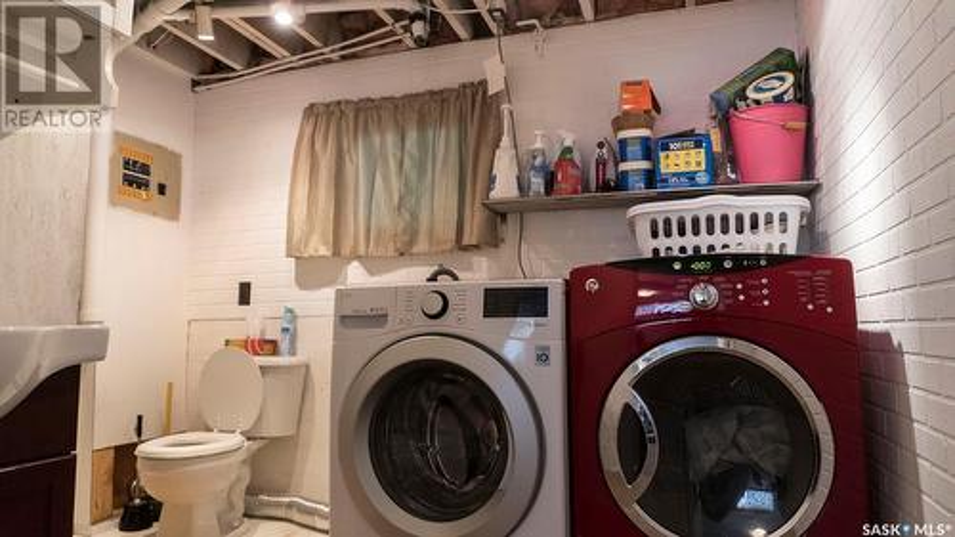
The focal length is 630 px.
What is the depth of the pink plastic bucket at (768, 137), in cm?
229.5
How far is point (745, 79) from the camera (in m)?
2.377
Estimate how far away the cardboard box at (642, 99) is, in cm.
249.6
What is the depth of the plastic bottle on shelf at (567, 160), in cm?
261.5
